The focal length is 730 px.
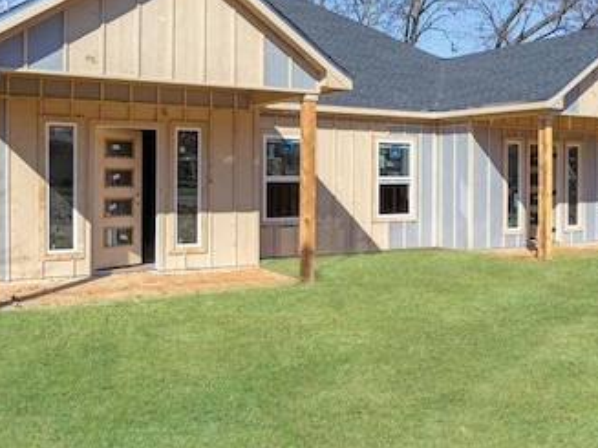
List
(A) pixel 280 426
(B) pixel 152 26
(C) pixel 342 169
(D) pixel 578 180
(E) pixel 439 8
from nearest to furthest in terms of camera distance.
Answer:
(A) pixel 280 426 → (B) pixel 152 26 → (C) pixel 342 169 → (D) pixel 578 180 → (E) pixel 439 8

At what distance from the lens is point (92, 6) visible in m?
7.57

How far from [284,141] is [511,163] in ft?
15.1

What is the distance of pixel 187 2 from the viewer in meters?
8.13

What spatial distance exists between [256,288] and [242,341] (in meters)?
2.35

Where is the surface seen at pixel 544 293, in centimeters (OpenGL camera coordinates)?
(293, -83, -873)

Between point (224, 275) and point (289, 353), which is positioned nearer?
point (289, 353)

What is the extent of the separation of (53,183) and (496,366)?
5.96 m

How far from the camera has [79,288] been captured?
870cm

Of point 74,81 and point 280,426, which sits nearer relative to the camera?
point 280,426

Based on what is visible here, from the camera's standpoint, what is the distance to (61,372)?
5.58 meters

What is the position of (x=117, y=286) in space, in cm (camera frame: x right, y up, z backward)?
(-219, -75, -884)

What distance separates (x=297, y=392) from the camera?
517 centimetres

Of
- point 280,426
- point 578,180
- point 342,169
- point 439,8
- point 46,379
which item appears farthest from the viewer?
point 439,8

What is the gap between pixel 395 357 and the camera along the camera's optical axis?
602cm

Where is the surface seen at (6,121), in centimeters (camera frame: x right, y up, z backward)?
(-352, 124, -876)

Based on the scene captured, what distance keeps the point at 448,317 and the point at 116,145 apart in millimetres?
5056

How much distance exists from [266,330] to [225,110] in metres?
4.23

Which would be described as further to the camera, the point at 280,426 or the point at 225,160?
the point at 225,160

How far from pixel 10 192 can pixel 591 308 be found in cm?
683

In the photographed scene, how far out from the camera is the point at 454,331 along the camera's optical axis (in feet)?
22.5

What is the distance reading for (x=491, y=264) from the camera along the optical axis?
10.9 m

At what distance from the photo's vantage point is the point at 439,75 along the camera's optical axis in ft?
49.3
